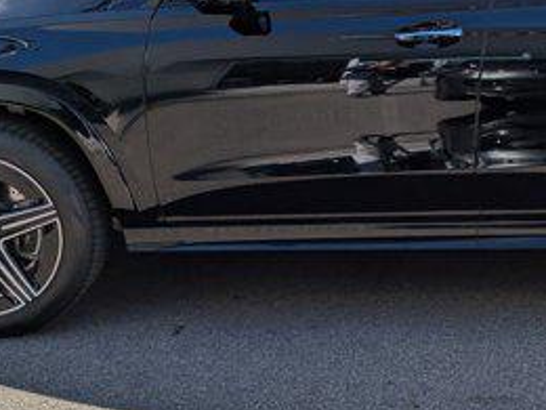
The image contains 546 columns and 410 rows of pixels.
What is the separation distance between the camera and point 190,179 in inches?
142

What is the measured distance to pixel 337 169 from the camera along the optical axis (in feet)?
11.5

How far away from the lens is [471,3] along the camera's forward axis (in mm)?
3364

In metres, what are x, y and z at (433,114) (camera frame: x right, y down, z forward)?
(0.56, -0.32, 3.39)

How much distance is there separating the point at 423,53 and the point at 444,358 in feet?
3.57

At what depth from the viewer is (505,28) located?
3339 mm

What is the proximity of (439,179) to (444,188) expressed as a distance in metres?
0.04

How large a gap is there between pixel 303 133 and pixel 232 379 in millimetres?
876

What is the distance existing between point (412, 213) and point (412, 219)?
0.09 ft

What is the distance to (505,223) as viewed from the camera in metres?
3.54

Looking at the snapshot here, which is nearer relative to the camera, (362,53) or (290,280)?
(362,53)

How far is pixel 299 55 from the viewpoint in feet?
11.2

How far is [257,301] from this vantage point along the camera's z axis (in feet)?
13.5

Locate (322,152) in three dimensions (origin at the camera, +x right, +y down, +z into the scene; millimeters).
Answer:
(175, -186, 3486)

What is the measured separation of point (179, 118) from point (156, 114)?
80 millimetres

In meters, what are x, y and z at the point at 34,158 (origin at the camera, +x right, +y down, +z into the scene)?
(-0.83, -0.17, 3.62)

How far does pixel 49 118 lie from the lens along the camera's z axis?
3579 millimetres

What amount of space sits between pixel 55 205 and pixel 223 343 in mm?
785

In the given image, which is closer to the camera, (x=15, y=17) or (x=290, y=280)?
(x=15, y=17)

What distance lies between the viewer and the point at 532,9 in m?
3.35
